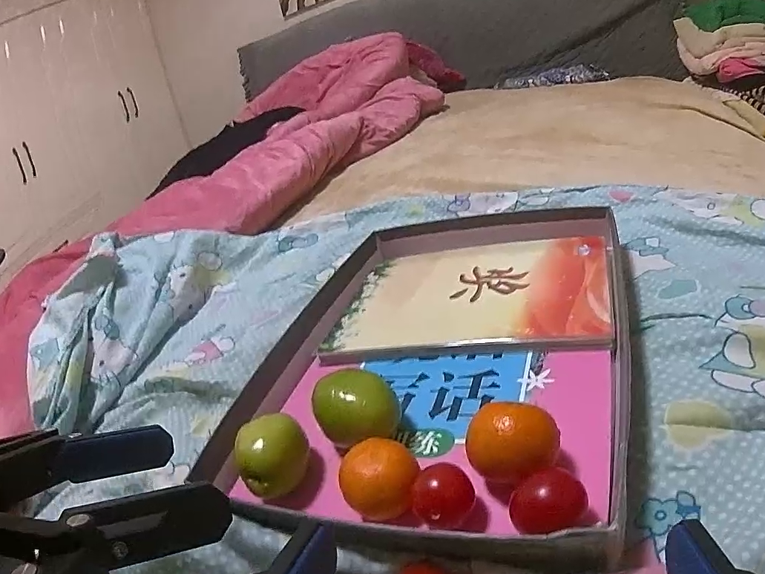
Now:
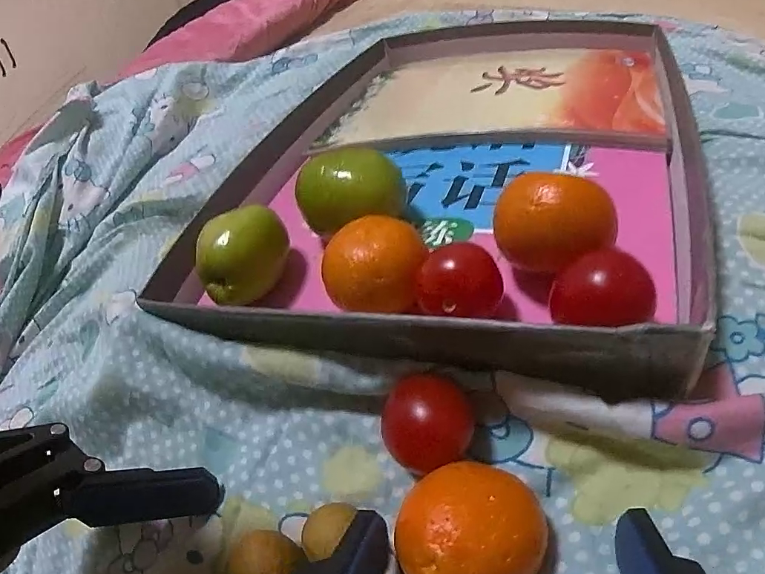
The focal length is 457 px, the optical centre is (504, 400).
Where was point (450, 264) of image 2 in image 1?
[435, 483]
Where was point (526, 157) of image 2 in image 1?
[495, 366]
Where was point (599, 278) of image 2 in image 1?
[543, 492]
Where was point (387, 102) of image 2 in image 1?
[381, 304]
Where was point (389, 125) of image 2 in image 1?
[383, 333]
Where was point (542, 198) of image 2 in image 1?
[501, 427]
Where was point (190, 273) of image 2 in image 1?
[226, 459]
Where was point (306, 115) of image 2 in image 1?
[313, 315]
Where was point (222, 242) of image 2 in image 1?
[257, 447]
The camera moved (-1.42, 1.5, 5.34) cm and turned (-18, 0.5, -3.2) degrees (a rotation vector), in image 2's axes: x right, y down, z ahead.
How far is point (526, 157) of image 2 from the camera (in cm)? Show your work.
In image 1: (495, 366)
Lens distortion: too large to triangulate
Depth by eye ≈ 19.7 cm
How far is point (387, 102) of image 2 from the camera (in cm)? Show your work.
In image 1: (381, 304)
Lens distortion: too large to triangulate
Depth by eye ≈ 24.0 cm
